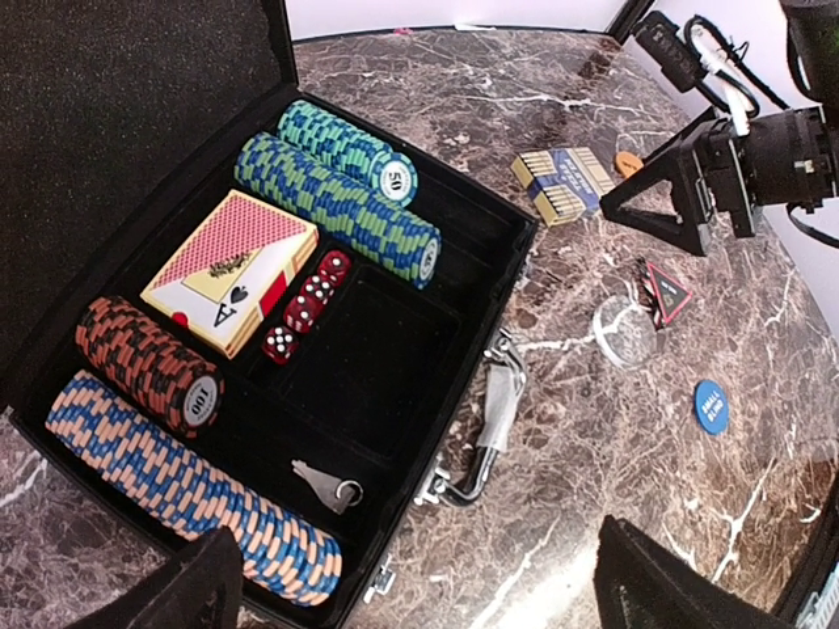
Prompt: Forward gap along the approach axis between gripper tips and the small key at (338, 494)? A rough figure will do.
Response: 4 inches

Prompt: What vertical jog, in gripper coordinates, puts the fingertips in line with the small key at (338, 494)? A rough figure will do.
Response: down by 4 inches

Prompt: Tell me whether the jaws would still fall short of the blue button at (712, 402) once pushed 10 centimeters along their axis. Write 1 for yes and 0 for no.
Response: 1

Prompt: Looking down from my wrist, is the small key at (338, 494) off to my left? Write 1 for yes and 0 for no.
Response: 1

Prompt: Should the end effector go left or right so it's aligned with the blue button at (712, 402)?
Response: right

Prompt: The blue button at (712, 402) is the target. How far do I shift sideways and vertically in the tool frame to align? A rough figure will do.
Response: right by 10 inches; down by 5 inches

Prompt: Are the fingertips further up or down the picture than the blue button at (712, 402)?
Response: down

